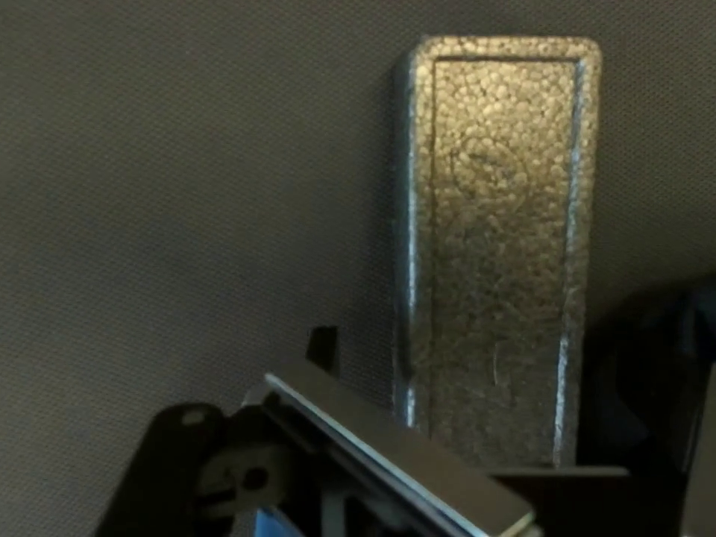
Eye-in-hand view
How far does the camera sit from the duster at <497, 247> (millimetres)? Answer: 140 millimetres
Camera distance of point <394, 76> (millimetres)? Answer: 148 millimetres
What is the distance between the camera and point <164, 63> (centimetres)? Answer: 14.7 centimetres
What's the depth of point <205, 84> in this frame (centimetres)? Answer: 14.9 centimetres
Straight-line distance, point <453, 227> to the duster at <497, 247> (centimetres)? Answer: 1.3 centimetres
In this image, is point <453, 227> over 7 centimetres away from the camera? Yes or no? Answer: Yes
